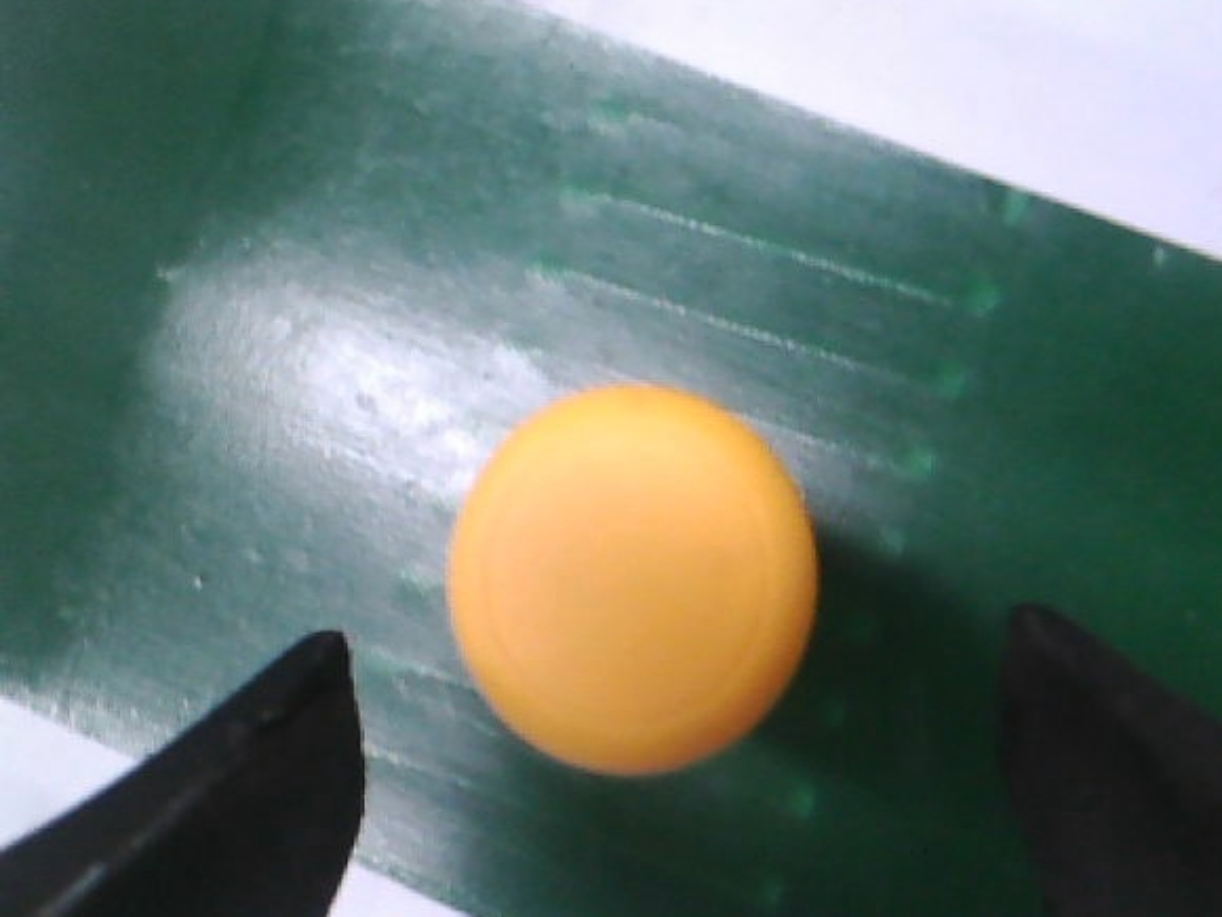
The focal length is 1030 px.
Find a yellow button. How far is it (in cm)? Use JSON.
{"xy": [635, 576], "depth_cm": 11.4}
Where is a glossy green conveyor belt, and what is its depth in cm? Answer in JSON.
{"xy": [340, 207], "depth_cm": 18.9}
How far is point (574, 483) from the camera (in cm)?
11.6
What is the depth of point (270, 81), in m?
0.19
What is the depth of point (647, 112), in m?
0.19
